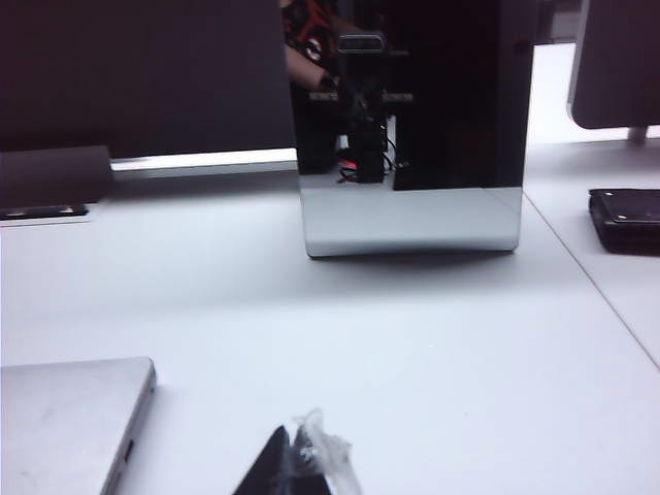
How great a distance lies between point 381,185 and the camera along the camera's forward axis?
1.365 feet

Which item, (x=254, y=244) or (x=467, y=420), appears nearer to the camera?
(x=467, y=420)

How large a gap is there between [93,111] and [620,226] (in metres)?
0.645

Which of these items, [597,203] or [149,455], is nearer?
[149,455]

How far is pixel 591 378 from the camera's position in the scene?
30.6 cm

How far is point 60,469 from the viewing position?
0.826 feet

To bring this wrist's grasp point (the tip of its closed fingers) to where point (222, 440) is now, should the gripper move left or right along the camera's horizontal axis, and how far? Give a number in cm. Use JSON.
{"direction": "left", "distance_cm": 6.0}

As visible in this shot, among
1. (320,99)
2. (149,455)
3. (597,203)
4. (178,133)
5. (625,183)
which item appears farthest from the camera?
(178,133)

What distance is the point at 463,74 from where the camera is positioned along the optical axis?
369mm

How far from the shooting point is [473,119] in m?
0.386

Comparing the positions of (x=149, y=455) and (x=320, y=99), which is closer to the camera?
(x=149, y=455)

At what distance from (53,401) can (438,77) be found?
1.160 feet

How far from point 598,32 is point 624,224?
0.298 m

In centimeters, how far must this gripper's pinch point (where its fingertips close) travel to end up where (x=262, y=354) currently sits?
25.8

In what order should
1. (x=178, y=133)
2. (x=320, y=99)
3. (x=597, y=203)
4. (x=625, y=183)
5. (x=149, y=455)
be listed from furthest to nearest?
(x=178, y=133) → (x=625, y=183) → (x=597, y=203) → (x=320, y=99) → (x=149, y=455)

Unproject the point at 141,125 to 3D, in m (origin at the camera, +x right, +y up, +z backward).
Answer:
(-0.267, 0.166, -0.649)

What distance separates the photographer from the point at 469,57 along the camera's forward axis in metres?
0.363

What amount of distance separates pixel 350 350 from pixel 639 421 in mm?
183

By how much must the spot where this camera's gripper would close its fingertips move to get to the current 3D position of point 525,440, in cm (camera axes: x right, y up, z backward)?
(11.8, -7.5, -17.5)

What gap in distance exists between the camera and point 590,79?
0.609 m

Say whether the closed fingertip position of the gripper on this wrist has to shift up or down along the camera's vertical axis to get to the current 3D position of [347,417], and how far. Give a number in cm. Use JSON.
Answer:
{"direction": "down", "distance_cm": 7.0}

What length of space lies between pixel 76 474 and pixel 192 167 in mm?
502

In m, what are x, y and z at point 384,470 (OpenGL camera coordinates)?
(0.027, -0.124, -0.260)

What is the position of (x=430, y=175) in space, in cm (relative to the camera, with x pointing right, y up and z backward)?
(8.3, 6.1, -41.0)

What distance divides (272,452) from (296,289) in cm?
32.8

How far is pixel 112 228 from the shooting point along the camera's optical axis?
53.8 cm

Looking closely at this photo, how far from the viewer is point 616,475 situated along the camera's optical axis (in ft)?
0.815
